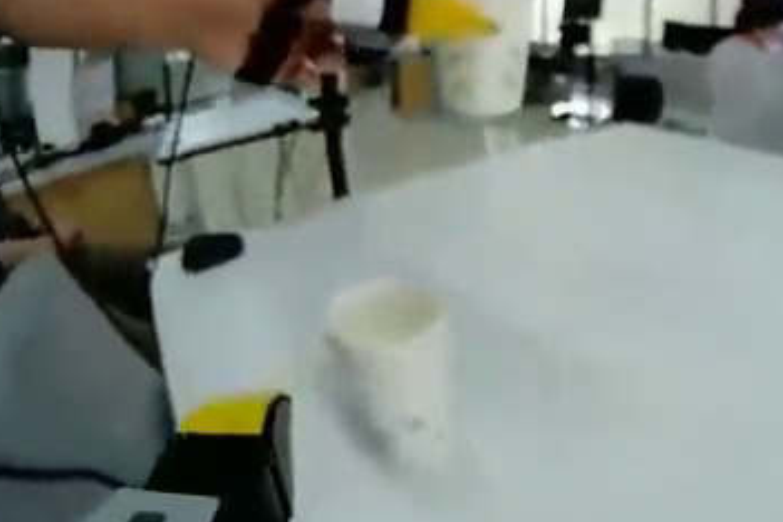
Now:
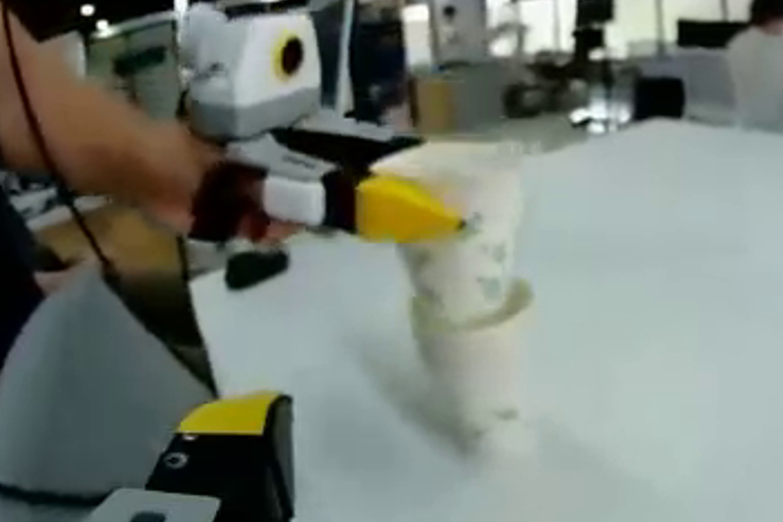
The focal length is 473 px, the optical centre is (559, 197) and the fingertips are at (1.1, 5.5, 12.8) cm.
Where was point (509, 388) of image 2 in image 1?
[422, 397]
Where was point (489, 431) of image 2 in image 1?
[398, 438]
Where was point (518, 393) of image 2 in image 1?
[432, 403]
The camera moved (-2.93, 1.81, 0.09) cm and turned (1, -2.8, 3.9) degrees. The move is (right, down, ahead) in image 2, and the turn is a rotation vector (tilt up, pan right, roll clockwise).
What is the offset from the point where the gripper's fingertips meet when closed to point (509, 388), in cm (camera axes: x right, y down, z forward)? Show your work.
Match in image 1: (422, 397)
Lens distortion: too large to triangulate
Depth: about 25.1 cm
Right of the camera: about -2.8 cm
Down from the camera: about 10.8 cm
From the fingertips = (right, down, depth) - fingertips = (-2.8, 10.8, 25.1) - (1.1, 5.5, 12.8) = (-3.9, 5.3, 12.3) cm
Would closing now pinch that exact spot? no
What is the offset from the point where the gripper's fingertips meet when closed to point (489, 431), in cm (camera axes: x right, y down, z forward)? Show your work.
Match in image 1: (398, 438)
Lens distortion: too large to triangulate
Depth: about 25.8 cm
Right of the camera: about -4.2 cm
Down from the camera: about 14.1 cm
From the fingertips = (right, down, depth) - fingertips = (-4.2, 14.1, 25.8) - (1.1, 5.5, 12.8) = (-5.3, 8.6, 13.0) cm
Would closing now pinch that exact spot? no
